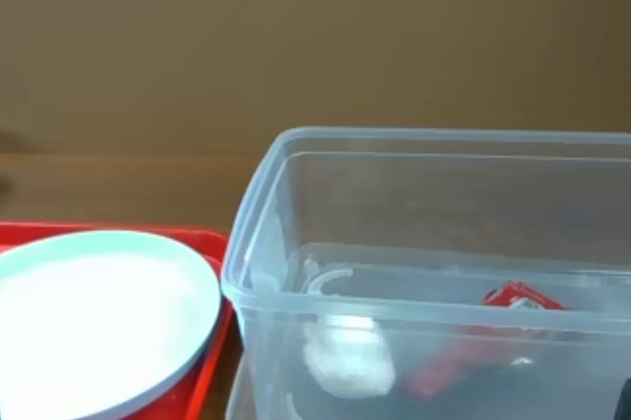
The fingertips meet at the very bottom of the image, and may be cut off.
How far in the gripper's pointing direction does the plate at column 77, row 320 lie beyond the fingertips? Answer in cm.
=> Looks like 25.3 centimetres.
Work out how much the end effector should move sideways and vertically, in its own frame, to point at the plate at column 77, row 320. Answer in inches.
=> It's 5.7 inches left and 7.0 inches down in the gripper's frame.
